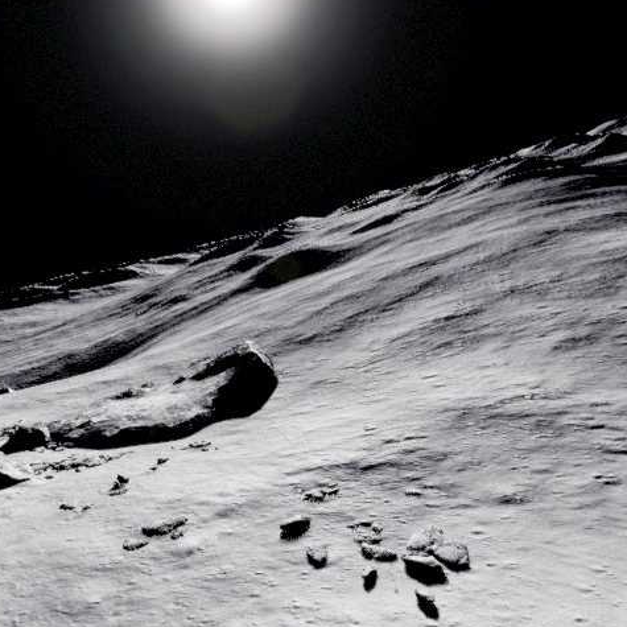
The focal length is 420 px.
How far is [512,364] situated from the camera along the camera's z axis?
3445 cm

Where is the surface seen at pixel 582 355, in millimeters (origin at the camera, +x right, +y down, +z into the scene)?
(20604, 3445, 32958)

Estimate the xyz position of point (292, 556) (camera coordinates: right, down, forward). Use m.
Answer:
(-0.82, 9.37, 15.45)

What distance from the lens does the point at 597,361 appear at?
31.4 metres

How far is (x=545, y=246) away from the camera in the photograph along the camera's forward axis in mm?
71112

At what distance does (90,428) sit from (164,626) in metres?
32.1

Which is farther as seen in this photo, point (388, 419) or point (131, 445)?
point (131, 445)

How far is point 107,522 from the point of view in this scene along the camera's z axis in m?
19.7

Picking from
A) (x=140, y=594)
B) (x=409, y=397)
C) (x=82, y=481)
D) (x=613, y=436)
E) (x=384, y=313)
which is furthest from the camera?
(x=384, y=313)

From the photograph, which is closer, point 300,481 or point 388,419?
point 300,481

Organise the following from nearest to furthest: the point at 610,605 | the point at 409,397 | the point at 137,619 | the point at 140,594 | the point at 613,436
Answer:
the point at 610,605 < the point at 137,619 < the point at 140,594 < the point at 613,436 < the point at 409,397

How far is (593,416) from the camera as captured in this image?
23847mm

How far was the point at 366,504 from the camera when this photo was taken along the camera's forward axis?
62.2ft

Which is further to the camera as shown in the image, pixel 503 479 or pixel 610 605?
pixel 503 479

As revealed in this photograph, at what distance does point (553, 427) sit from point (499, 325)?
23.3 m

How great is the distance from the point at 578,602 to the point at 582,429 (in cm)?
1270

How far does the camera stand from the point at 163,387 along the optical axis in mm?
55380

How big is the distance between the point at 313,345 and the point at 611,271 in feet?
125

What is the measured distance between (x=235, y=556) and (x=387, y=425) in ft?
47.9

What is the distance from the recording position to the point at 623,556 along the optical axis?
1381 cm

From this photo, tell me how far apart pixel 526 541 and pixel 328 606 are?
25.4 feet

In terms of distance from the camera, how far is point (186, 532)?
59.0 feet

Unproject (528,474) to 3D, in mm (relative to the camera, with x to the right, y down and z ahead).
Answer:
(10012, 7614, 19498)
